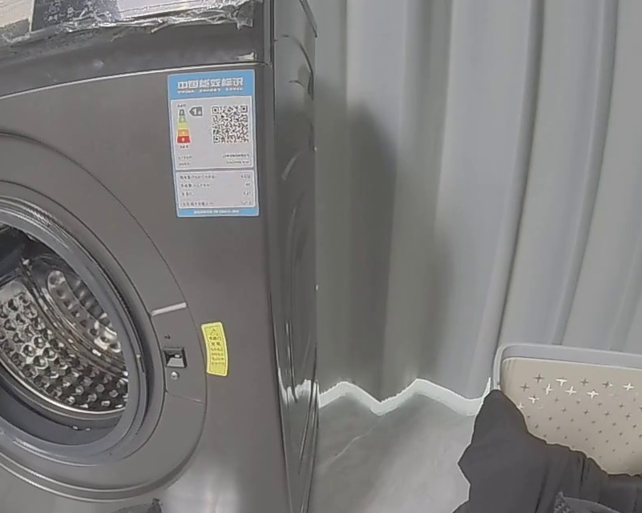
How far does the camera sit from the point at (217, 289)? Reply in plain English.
Depth: 34.9 centimetres.

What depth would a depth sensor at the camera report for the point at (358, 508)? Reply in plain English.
Roughly 71.0 centimetres from the viewpoint.

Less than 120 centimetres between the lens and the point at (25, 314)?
yep

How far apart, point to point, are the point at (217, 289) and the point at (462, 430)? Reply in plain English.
81.0 centimetres

